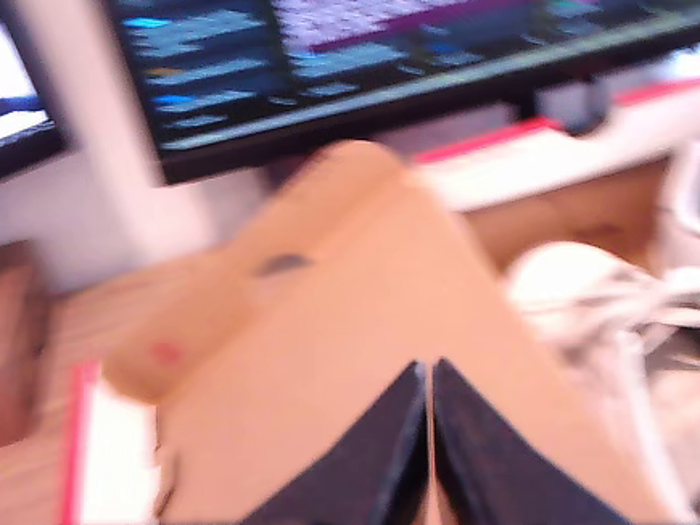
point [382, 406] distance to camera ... 11.3 centimeters
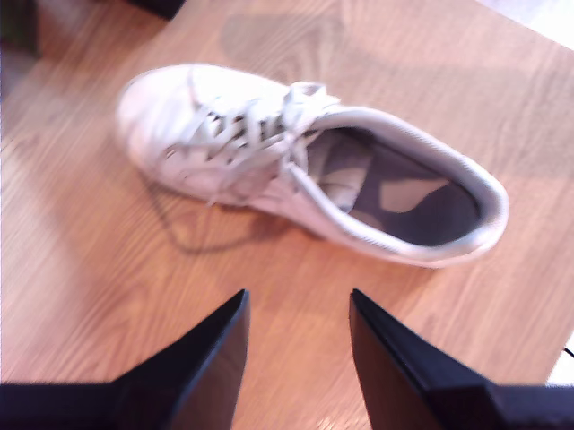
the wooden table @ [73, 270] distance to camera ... 32.4 centimeters
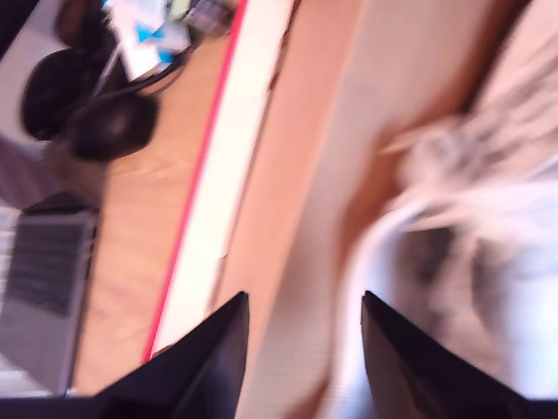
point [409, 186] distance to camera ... 16.6 centimeters
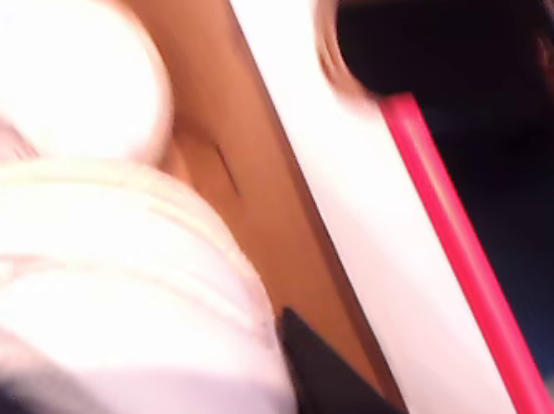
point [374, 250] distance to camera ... 19.2 centimeters
